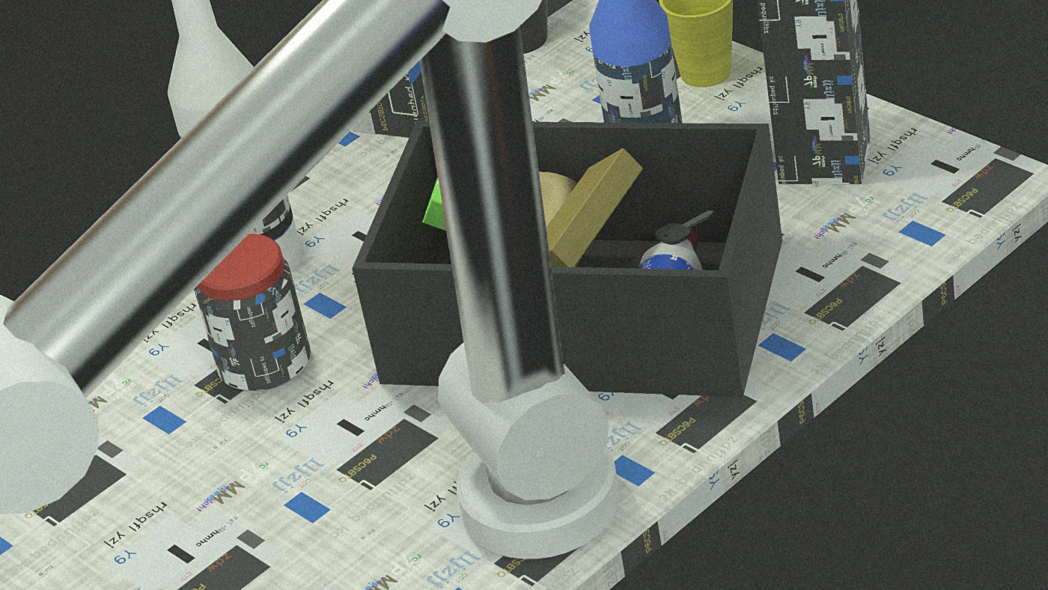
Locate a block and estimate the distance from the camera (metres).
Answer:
[590,207], 2.190 metres

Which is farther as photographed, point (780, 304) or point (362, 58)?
point (780, 304)

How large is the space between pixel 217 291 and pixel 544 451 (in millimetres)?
345

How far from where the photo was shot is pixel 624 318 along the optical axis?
2128 mm

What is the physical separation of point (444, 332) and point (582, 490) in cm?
20.9

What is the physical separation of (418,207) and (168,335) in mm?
241

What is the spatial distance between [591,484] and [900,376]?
47.66 inches

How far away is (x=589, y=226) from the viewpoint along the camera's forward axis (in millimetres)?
2184

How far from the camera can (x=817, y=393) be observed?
2.15 metres

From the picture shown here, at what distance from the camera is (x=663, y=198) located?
2290mm

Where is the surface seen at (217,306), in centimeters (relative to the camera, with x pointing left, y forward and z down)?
(24.5, 219.4, 0.9)

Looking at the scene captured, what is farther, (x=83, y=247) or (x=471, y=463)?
(x=471, y=463)

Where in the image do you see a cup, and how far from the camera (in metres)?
(701,39), 2.456 metres

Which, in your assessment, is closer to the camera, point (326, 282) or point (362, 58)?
point (362, 58)

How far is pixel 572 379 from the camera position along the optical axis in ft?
6.57

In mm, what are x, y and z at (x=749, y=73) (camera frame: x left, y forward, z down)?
(-206, 2504, -202)

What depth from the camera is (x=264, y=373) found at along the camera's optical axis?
2231 mm

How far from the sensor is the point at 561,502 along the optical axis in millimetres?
2035

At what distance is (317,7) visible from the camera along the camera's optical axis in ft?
5.71
